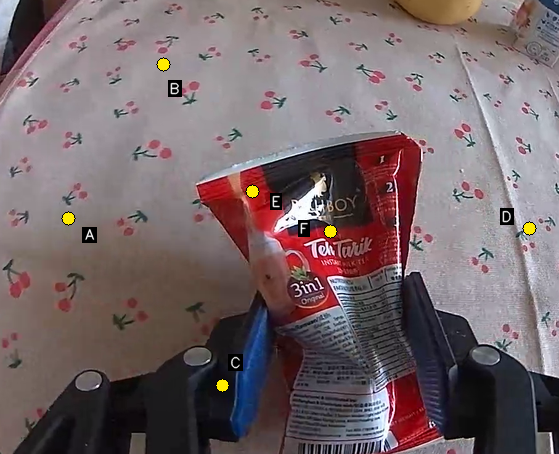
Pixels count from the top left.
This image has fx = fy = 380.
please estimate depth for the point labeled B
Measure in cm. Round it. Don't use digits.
twenty centimetres
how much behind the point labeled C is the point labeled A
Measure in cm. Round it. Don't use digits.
seven centimetres
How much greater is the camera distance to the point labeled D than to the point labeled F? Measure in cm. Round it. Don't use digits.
five centimetres
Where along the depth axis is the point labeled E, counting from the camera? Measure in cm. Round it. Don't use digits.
twelve centimetres
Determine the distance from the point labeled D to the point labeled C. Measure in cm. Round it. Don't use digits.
seventeen centimetres
